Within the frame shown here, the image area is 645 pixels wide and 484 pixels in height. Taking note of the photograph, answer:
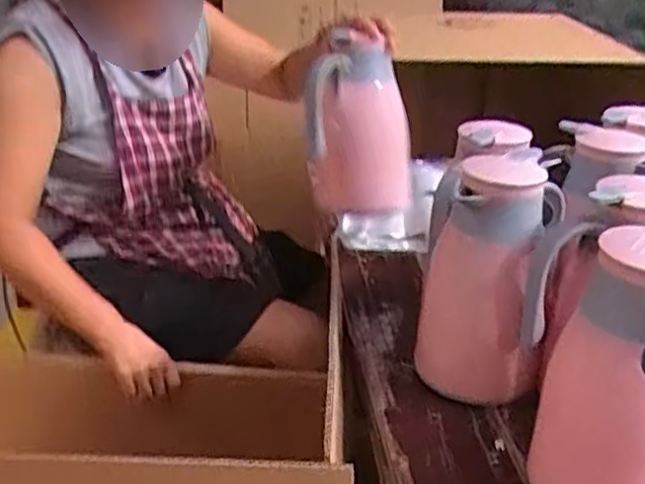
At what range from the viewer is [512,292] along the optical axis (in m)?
0.736

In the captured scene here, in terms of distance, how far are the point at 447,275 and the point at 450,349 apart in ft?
0.275

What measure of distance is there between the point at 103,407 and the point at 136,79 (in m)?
0.643

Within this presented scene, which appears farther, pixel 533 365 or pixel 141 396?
pixel 141 396

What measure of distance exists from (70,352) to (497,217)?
781mm

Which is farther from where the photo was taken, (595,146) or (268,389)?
(268,389)

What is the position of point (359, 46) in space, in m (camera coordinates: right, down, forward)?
(0.048, -0.257, 0.960)

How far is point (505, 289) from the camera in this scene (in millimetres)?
740

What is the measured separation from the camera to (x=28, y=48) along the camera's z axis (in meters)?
1.439

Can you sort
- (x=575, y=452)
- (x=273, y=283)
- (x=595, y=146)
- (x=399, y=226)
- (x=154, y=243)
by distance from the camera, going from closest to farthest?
(x=575, y=452), (x=595, y=146), (x=399, y=226), (x=154, y=243), (x=273, y=283)

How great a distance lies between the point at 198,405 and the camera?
118.9cm

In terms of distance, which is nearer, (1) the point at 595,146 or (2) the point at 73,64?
(1) the point at 595,146

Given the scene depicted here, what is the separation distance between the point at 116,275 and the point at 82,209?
14.4cm

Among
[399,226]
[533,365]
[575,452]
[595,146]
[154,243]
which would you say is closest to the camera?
[575,452]

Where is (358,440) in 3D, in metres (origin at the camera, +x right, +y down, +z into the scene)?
(0.053, 0.292, 1.075)

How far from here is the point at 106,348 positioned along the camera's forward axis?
1156mm

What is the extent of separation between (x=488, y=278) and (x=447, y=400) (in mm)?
157

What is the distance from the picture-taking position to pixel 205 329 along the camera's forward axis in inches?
55.24

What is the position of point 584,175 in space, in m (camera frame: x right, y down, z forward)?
(0.318, -0.081, 0.872)

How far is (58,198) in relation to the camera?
4.402 feet

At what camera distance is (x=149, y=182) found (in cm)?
133.9

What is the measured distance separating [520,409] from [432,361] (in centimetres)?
10.7

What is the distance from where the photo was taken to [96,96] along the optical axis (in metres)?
1.359
